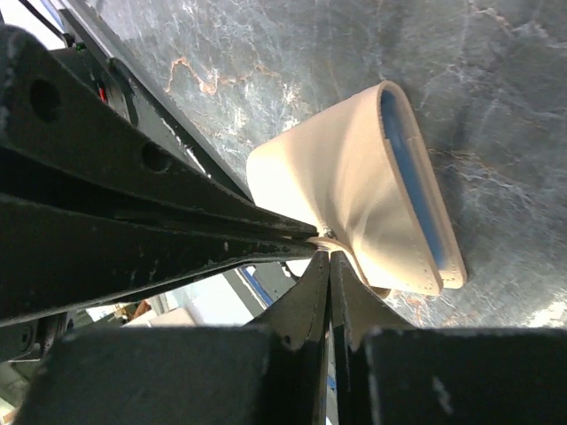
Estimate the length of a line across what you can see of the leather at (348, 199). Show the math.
Actual span ~ 7.0 cm
Edge pixels: (319, 114), (378, 287)
Span in pixels = sqrt((378 - 319)**2 + (287 - 114)**2) = 183 px
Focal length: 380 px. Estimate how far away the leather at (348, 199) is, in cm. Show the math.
Depth = focal length * actual span / span in pixels = 380 * 7.0 / 183 = 14.5 cm
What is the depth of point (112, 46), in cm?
37.8
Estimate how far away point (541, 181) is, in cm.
10.5
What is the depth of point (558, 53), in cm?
9.0
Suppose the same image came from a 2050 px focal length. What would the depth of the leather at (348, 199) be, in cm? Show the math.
Depth = focal length * actual span / span in pixels = 2050 * 7.0 / 183 = 78.4 cm
